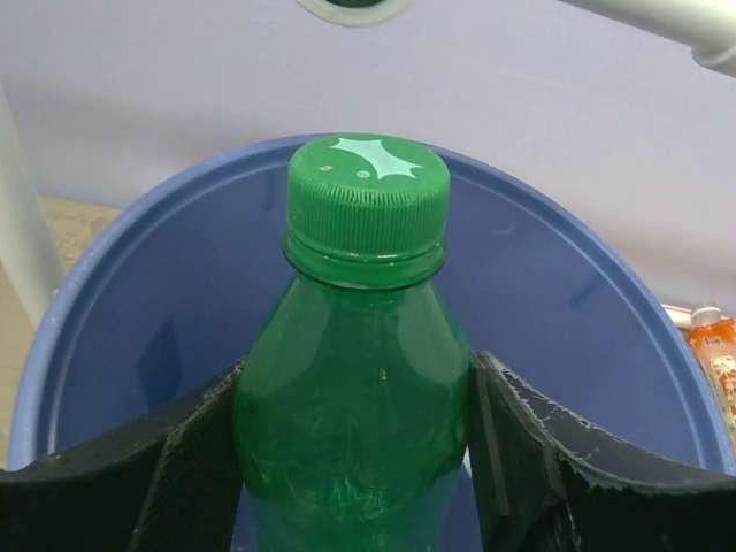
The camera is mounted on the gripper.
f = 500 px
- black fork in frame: no
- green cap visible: yes
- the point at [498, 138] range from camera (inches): 17.5
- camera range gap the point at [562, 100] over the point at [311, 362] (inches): 12.1
